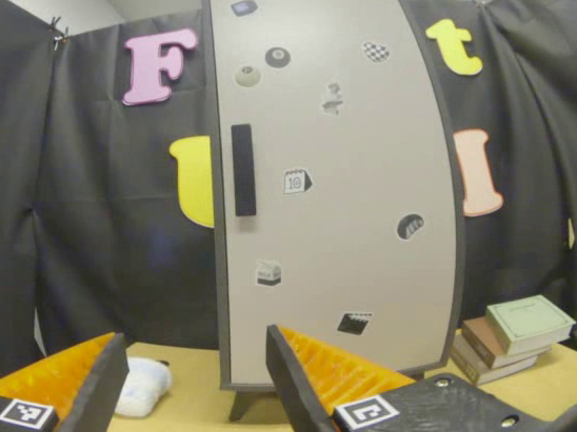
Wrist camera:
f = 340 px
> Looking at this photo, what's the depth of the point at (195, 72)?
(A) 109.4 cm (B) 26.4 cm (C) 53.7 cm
(A)
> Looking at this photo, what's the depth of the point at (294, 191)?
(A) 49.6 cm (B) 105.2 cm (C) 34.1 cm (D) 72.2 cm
(A)
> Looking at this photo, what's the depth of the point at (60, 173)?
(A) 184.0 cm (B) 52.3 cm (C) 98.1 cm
(C)
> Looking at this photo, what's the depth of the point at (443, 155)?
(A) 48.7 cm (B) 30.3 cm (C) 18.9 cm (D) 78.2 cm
(A)
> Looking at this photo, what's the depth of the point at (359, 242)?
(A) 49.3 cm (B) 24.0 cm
(A)
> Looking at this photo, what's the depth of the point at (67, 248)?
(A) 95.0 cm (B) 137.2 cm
(A)
